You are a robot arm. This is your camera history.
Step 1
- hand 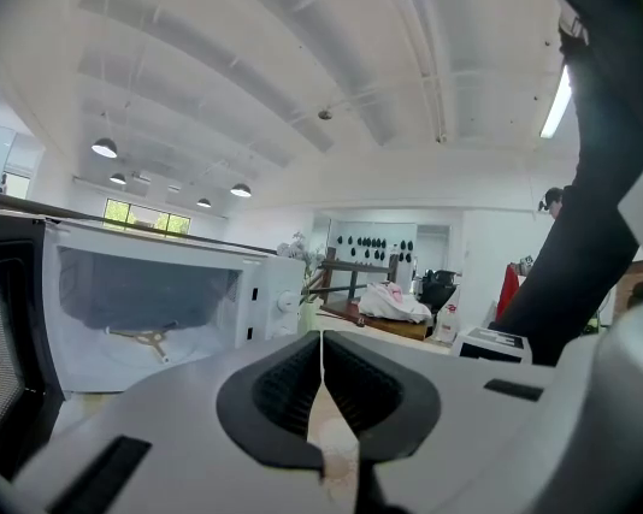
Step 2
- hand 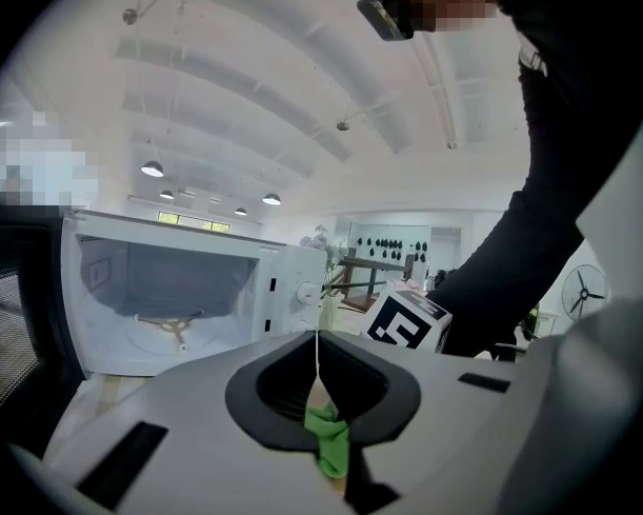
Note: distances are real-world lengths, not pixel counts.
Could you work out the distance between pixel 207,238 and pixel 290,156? 4.42 m.
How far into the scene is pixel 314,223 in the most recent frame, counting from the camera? 4.61 m.
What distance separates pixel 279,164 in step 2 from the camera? 3.98 m.
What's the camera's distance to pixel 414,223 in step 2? 4.24 m.
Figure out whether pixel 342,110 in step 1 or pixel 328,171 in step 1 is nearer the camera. Pixel 342,110 in step 1.
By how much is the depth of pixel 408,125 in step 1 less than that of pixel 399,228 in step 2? 1.95 m.
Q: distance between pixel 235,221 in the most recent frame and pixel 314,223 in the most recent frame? 3.26 m.
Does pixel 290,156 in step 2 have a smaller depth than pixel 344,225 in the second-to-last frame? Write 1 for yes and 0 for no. 1
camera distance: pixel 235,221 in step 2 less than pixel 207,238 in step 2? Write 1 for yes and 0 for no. 0
